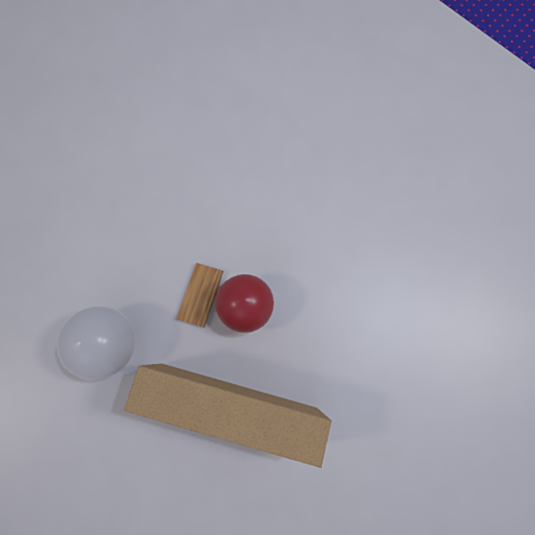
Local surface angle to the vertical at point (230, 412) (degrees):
90°
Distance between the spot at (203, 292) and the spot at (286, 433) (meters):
0.16m
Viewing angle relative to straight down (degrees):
13°
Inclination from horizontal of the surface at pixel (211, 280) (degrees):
0°
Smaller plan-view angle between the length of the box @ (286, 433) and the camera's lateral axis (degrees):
15°
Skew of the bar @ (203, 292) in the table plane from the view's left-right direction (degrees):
73°
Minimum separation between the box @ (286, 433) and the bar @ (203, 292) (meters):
0.04m
